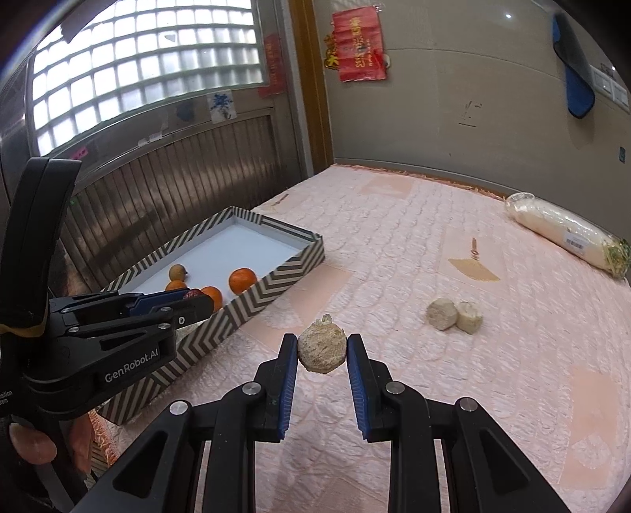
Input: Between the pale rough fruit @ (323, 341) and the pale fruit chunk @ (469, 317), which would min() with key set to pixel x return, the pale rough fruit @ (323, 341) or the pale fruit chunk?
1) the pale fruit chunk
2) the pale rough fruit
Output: 2
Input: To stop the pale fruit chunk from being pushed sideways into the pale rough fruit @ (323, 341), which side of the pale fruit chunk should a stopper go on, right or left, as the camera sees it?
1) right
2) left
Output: 2
